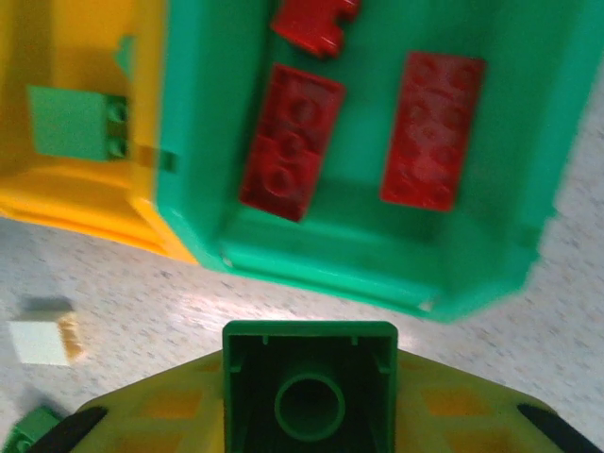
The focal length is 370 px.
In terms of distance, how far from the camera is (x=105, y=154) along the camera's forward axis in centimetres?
17.4

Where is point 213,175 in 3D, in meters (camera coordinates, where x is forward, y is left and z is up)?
(0.143, 0.035, 0.021)

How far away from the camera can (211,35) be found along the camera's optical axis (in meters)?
0.12

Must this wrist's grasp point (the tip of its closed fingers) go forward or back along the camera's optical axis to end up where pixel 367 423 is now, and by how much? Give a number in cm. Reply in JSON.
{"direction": "back", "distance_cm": 1.8}

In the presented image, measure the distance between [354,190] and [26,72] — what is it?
6.95 inches

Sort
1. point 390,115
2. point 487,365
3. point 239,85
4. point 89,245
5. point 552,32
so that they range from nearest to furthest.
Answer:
point 552,32 → point 239,85 → point 390,115 → point 487,365 → point 89,245

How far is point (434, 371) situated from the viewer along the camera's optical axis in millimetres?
76

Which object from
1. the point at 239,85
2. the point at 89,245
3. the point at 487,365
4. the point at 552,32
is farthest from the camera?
the point at 89,245

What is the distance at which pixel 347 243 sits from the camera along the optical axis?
6.92 inches

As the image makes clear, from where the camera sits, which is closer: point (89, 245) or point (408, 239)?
point (408, 239)

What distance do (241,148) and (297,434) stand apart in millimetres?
123

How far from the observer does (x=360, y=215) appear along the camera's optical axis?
0.19 meters

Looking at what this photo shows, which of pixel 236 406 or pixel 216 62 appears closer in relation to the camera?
pixel 236 406

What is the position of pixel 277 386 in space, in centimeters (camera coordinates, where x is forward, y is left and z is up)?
(7.5, 0.5, -3.2)

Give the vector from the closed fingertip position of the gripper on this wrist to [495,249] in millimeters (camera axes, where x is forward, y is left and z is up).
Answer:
(22, -59, 29)

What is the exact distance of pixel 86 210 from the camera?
172mm

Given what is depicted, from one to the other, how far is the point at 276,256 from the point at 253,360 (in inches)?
3.22

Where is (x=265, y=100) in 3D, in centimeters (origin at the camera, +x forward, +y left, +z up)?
(16.1, 1.6, 5.7)

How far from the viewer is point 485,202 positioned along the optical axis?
0.427ft

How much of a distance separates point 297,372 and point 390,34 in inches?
6.13

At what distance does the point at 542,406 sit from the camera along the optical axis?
6.3 centimetres

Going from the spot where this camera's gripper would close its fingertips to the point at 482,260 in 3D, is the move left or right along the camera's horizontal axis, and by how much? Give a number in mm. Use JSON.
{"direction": "right", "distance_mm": 60}

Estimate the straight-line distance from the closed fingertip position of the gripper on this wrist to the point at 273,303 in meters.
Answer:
0.12

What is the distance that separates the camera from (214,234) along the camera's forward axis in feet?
0.51

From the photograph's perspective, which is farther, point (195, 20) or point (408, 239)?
point (408, 239)

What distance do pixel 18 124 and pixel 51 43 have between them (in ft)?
0.15

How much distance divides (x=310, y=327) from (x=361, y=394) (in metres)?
0.02
